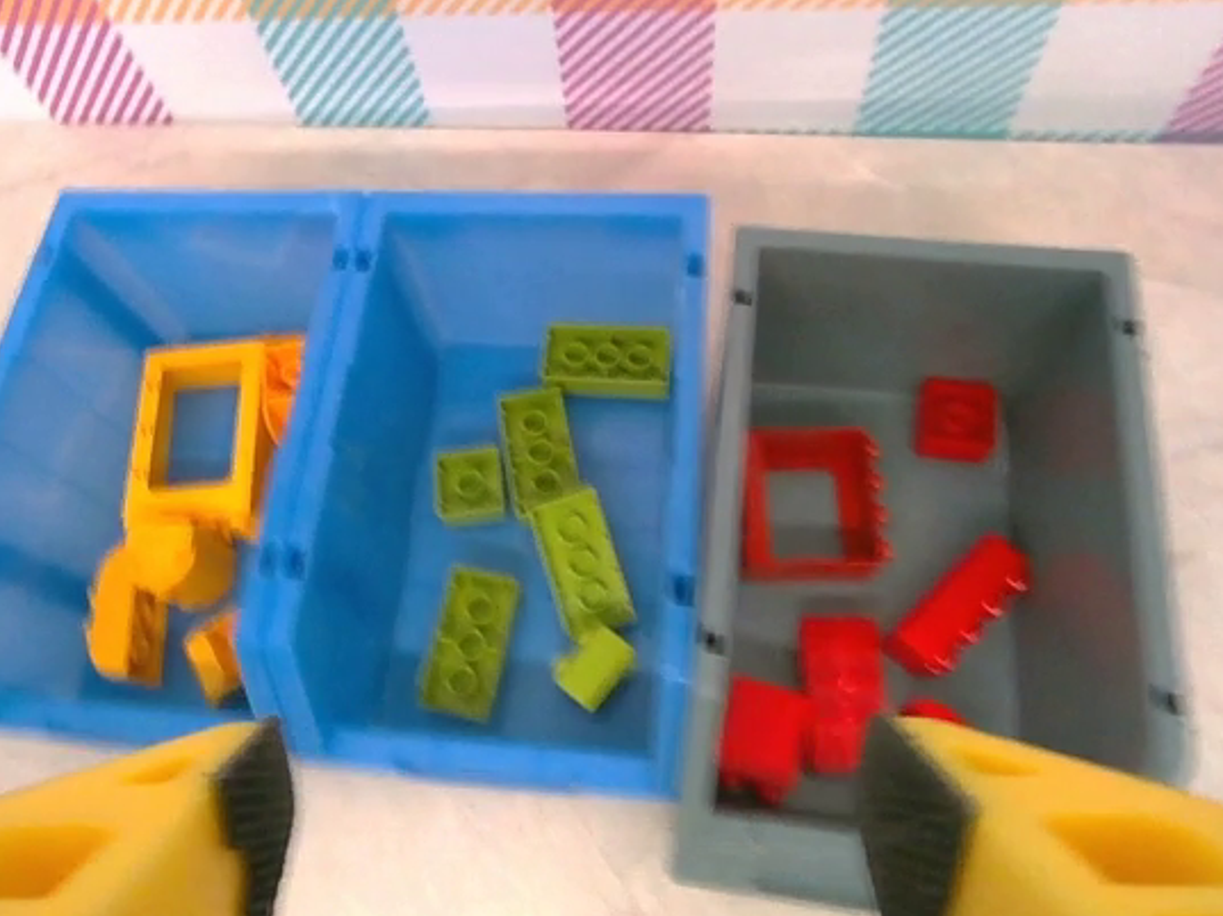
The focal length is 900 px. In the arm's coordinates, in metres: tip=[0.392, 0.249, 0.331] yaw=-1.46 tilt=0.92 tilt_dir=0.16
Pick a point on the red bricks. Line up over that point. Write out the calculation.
Red bricks: at (846, 664)
Spot straight below the gripper: (627, 844)
Error right in the image ≈ 0.096 m
Error up in the image ≈ 0.069 m
Image right, in the arm's axes = (cos(yaw), sin(yaw)) = (cos(-1.46), sin(-1.46)) = (0.111, -0.994)
Image up, in the arm's axes = (-sin(yaw), cos(yaw)) = (0.994, 0.111)
Move = error right · image right + error up · image up = 0.096 · (0.111, -0.994) + 0.069 · (0.994, 0.111) = (0.079, -0.088) m
New position = tip + move = (0.392, 0.249) + (0.079, -0.088) = (0.471, 0.161) m
Distance to move = √(0.079² + (-0.088)²) = 0.118 m
Lined up before the move (within 0.02 m)? 0.118 ≥ 0.02, so no
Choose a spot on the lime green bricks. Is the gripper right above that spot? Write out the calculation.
Lime green bricks: at (572, 550)
Spot straight below the gripper: (627, 844)
Error right in the image ≈ -0.019 m
Error up in the image ≈ 0.121 m
Image right, in the arm's axes = (cos(yaw), sin(yaw)) = (cos(-1.46), sin(-1.46)) = (0.111, -0.994)
Image up, in the arm's axes = (-sin(yaw), cos(yaw)) = (0.994, 0.111)
Move = error right · image right + error up · image up = -0.019 · (0.111, -0.994) + 0.121 · (0.994, 0.111) = (0.118, 0.032) m
New position = tip + move = (0.392, 0.249) + (0.118, 0.032) = (0.510, 0.281) m
Distance to move = √(0.118² + 0.032²) = 0.122 m
Lined up (within 0.02 m)? 0.122 ≥ 0.02, so no
